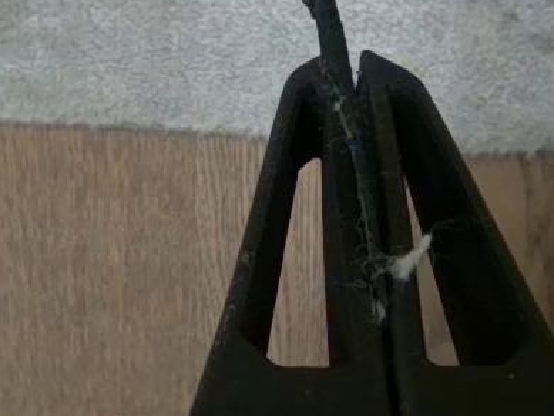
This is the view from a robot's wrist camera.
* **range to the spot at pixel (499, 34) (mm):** 468
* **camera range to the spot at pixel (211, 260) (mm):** 555
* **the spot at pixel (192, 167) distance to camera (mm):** 526
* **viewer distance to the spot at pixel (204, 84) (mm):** 491
